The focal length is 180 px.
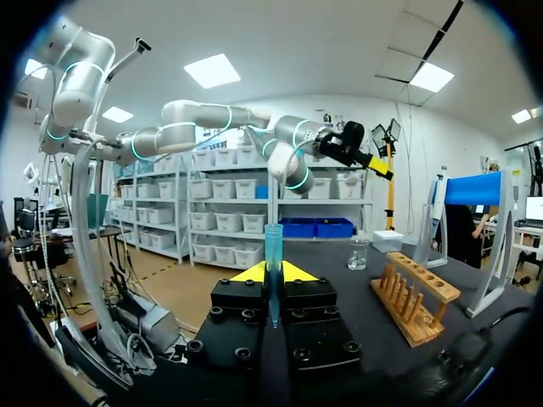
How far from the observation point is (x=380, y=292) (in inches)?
11.74

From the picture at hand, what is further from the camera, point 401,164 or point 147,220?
point 147,220

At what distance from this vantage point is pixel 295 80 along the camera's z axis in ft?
7.102

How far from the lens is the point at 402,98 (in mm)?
2081

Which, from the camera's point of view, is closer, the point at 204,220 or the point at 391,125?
the point at 391,125

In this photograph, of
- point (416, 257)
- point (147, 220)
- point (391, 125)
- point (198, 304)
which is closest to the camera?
point (416, 257)

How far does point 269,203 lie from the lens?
204.7 centimetres

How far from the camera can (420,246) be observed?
382mm

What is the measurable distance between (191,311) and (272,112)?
2802 millimetres

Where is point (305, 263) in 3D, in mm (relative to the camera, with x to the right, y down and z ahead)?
(104, 219, 569)

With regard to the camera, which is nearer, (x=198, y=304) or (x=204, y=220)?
(x=198, y=304)

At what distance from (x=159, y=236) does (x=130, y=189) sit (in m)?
1.204

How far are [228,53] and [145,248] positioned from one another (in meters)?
3.386

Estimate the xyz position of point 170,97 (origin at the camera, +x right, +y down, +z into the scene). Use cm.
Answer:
(-179.1, -172.6, 231.3)

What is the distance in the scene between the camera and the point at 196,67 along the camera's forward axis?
65.36 inches

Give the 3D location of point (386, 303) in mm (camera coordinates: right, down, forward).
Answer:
(220, 209, 257)

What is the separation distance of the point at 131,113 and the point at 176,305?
362.0 centimetres

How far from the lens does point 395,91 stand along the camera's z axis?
1941 mm

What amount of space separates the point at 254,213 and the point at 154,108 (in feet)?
9.258

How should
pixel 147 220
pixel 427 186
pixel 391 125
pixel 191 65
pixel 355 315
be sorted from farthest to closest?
pixel 147 220 → pixel 427 186 → pixel 191 65 → pixel 391 125 → pixel 355 315

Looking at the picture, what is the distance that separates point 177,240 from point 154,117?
2.683m

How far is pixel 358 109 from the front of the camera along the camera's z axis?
92.12 inches

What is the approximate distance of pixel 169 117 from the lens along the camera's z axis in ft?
1.561
